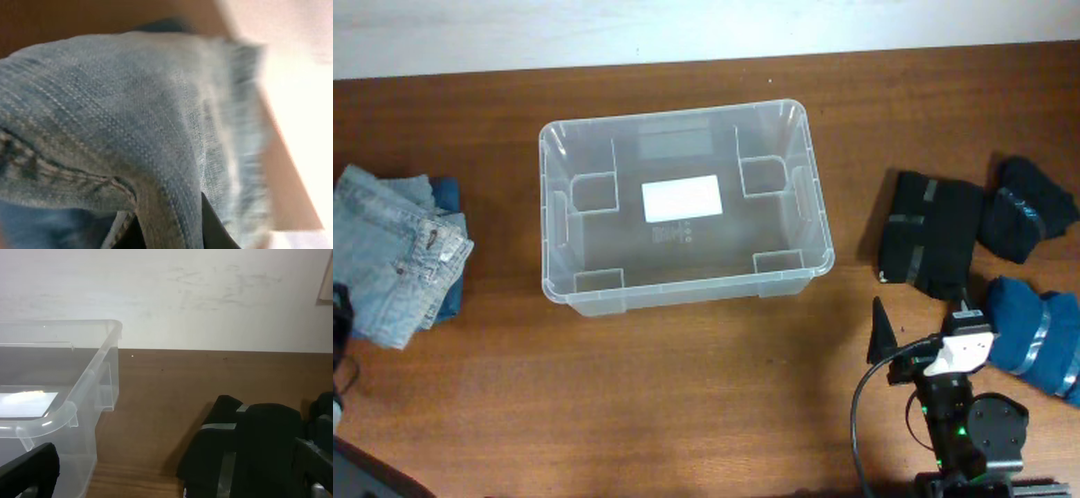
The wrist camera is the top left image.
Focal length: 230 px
[request] I'd like the distance from the camera to the spot at pixel <262, 11>. (in inches)
[reply] 17 inches
[request] Compute the depth difference, the spot at pixel <301, 113> minus the spot at pixel <38, 35>. (in inches)
[reply] 12 inches
[request] What's the camera depth reading for the spot at pixel <69, 20>? (in inches)
[reply] 8 inches
[request] Tell me how much more distant the spot at pixel <237, 31> is than the spot at pixel <311, 13>. (in inches)
[reply] 3 inches
[request] Please tell me the depth of the spot at pixel <310, 116> as seen from the camera. (in inches)
[reply] 19 inches
[request] Distance from the spot at pixel <237, 31> to the spot at pixel <69, 20>? (in inches)
[reply] 14 inches
[request] What's the as-the-crow-flies distance from the spot at pixel <262, 11> to the spot at pixel <311, 13>? (in inches)
[reply] 3 inches
